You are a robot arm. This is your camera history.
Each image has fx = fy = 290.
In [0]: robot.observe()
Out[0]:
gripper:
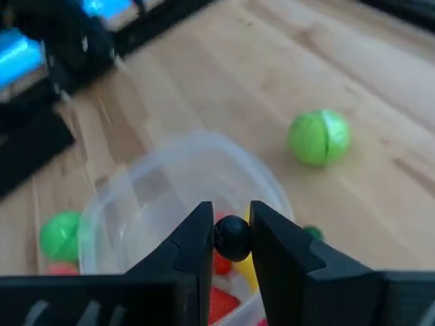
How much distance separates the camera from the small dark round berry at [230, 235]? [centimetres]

The depth is 10.1 cm.

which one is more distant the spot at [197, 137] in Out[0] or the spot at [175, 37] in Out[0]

The spot at [175, 37] in Out[0] is the more distant one.

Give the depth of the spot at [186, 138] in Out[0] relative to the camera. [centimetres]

Roughly 35.7 cm from the viewpoint.

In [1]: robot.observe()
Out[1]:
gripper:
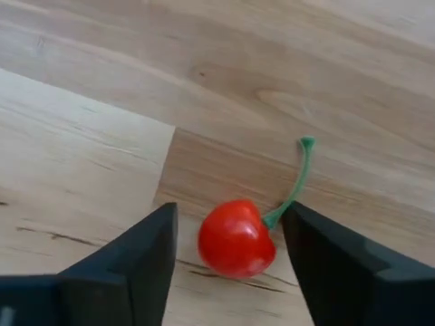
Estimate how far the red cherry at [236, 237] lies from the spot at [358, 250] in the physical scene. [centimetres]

I get 3.7 cm.

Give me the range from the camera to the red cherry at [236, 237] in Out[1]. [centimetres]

9.5 cm.

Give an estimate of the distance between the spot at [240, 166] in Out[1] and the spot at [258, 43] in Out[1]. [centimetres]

I'd say 4.0 cm.

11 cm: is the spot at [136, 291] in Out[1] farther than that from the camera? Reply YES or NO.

NO.

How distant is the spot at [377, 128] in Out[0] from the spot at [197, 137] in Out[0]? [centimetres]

Best guess: 18.9 cm.

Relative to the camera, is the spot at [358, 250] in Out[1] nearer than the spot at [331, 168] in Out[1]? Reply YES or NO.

YES.

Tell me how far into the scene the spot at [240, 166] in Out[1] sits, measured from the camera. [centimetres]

It's roughly 10.3 cm from the lens.

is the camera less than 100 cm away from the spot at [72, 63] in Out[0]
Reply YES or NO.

YES.

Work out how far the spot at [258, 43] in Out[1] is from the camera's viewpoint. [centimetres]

Around 9.2 cm.

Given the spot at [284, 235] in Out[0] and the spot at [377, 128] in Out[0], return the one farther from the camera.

That's the spot at [377, 128] in Out[0].

